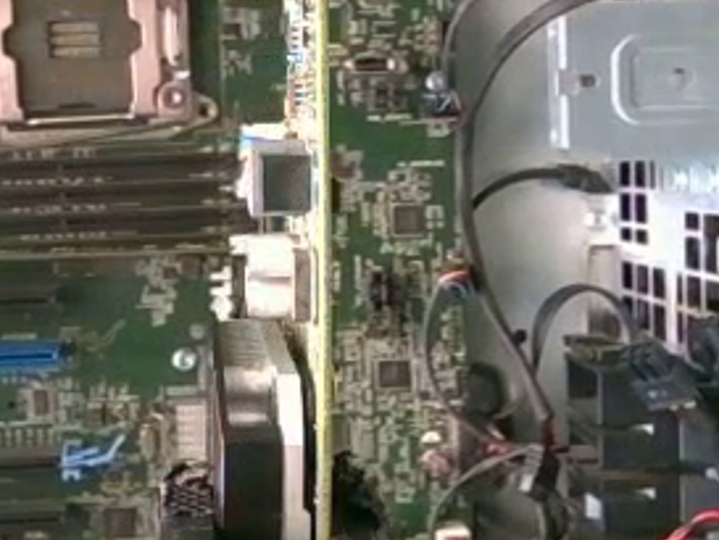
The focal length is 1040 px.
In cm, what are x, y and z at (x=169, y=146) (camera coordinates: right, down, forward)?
(-7.0, -4.6, 37.7)

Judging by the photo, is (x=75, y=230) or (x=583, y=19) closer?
(x=583, y=19)

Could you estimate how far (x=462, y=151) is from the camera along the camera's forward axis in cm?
38.9

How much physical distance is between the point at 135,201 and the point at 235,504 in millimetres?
256

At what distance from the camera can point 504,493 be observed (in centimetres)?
41.3

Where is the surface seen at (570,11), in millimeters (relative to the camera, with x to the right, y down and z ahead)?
(64, -79, 323)

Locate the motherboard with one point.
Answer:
(40, 322)

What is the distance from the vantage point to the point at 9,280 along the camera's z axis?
0.37m

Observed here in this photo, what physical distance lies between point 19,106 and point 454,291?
6.76 inches

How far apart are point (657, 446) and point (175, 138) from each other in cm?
19.3

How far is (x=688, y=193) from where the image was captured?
36.0 cm

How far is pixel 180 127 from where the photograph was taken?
375mm

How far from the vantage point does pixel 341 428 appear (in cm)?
39.9

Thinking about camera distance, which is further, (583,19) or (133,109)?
(133,109)

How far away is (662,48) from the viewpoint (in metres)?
0.32

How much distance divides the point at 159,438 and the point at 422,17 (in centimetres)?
18.6

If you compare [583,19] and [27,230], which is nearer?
[583,19]

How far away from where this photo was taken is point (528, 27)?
332 mm
